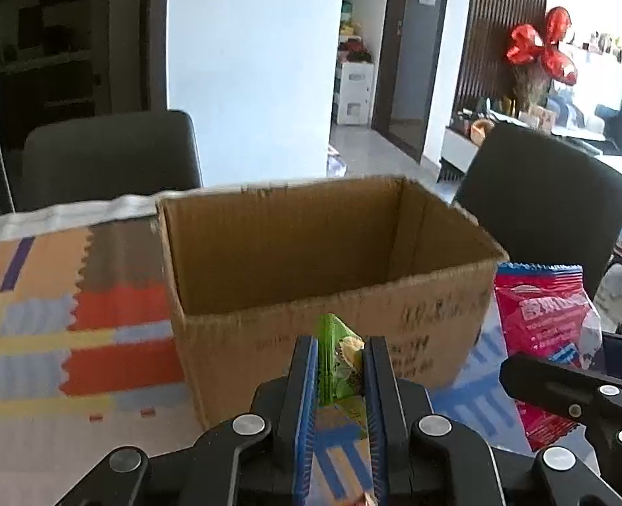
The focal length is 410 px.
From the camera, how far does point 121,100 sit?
137.4 cm

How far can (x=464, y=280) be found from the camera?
26.0cm

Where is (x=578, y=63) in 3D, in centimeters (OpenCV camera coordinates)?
(206.2, -148.4, 240.8)

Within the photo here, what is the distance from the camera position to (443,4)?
2270 millimetres

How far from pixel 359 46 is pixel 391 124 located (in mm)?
810

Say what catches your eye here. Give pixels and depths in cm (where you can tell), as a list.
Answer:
- pink bag [544,319]: 13.3 cm
- small green snack packet [339,358]: 12.5 cm
- open cardboard box [326,299]

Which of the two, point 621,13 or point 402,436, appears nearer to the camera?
point 402,436

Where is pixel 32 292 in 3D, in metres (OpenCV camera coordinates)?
(-0.351, 0.050, 0.423)

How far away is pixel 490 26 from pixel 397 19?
3.956 ft

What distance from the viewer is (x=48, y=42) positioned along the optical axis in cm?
256.8

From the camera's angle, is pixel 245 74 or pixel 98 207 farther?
pixel 245 74

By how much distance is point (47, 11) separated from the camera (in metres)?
2.432

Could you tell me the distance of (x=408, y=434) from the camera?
81 millimetres

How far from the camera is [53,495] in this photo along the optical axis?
0.753ft

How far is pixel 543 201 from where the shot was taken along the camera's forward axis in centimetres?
71.1

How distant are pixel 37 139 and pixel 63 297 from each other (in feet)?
1.420

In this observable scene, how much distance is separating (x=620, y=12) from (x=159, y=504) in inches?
154.71

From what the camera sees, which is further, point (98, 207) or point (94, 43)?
point (94, 43)
